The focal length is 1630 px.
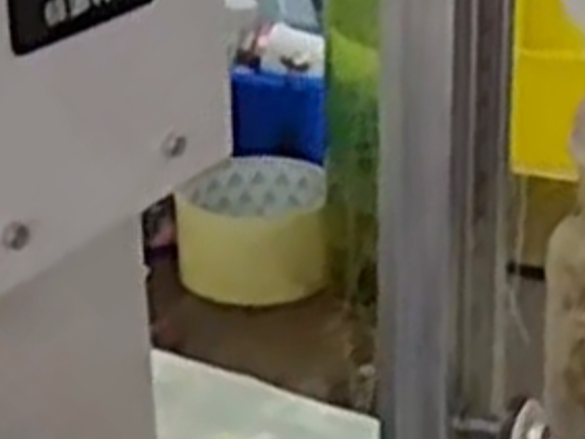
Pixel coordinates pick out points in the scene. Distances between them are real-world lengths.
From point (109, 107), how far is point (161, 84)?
0.70 inches

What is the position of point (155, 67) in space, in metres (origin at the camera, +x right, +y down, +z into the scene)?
(-0.037, -0.041, 0.438)

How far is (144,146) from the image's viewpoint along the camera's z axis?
0.443 meters

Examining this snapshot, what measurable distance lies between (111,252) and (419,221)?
122mm

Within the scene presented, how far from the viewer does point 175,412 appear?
2.344 ft

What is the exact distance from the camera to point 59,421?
504 mm

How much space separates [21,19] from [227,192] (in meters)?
0.484

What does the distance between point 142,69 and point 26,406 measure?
0.125 meters

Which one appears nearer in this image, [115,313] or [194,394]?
[115,313]

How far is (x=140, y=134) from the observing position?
441 millimetres

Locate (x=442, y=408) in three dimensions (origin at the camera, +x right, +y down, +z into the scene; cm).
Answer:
(3.9, 5.0, 42.8)

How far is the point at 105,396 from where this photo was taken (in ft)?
1.661

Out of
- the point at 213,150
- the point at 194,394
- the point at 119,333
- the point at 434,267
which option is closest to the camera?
the point at 434,267

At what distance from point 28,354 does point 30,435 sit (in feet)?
0.084

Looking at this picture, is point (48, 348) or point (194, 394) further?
point (194, 394)

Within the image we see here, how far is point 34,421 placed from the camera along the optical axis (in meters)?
0.503

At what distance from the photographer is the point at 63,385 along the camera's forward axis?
1.649ft

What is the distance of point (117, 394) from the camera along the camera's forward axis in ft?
1.666

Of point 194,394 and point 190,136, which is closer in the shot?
point 190,136

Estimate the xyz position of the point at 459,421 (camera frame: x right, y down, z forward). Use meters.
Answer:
(0.044, 0.053, 0.430)

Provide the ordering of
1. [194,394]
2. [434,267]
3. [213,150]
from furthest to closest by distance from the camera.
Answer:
[194,394], [213,150], [434,267]

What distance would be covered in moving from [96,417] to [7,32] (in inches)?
6.53

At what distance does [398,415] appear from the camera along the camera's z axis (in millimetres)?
433
